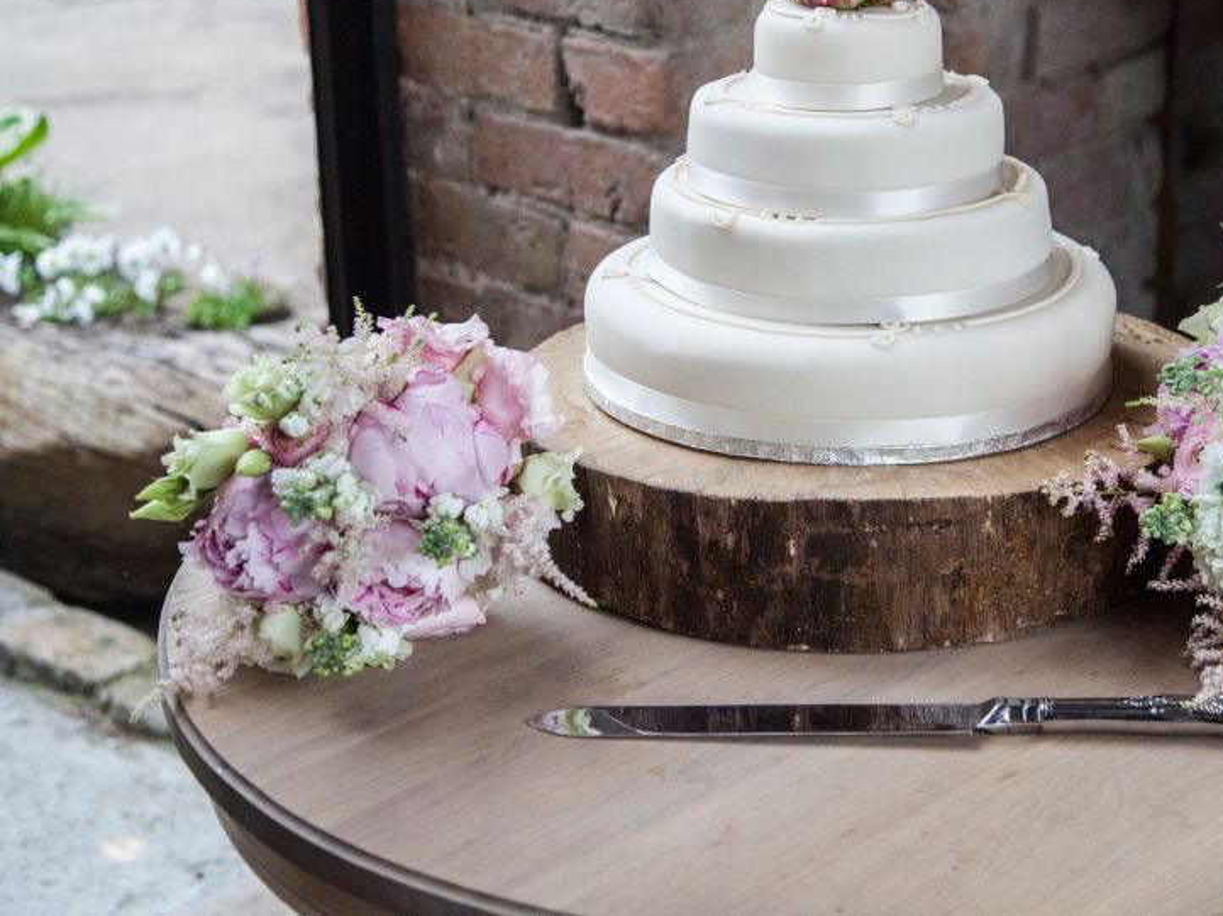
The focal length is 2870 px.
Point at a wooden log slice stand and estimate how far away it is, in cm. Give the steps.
Location: (839, 534)
Endpoints: (558, 534), (1125, 544)
Apparent size = √((1125 - 558)² + (544 - 534)²) = 567 px
Actual size ≈ 27.7 cm
Distance = focal length · actual size / apparent size = 2870 · 27.7 / 567 = 140.2 cm
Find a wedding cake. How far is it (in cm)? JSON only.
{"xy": [851, 237], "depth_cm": 140.1}
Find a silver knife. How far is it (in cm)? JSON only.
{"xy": [912, 717], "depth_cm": 134.2}
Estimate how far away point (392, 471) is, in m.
1.351
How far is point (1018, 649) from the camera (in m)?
1.410
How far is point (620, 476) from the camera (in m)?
1.408
